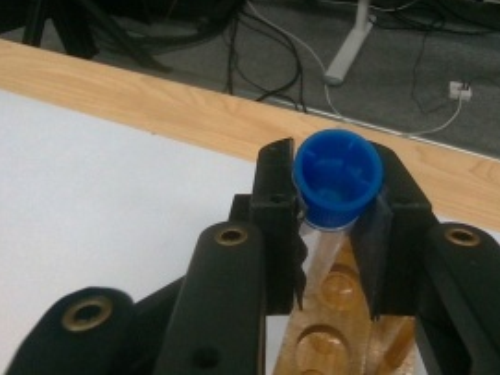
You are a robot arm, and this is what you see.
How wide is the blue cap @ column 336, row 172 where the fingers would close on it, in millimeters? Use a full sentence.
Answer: To grasp the blue cap @ column 336, row 172, the gripper must open about 19 mm.
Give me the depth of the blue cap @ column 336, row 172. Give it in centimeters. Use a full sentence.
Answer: The estimated depth of the blue cap @ column 336, row 172 from the camera is 9.7 cm.
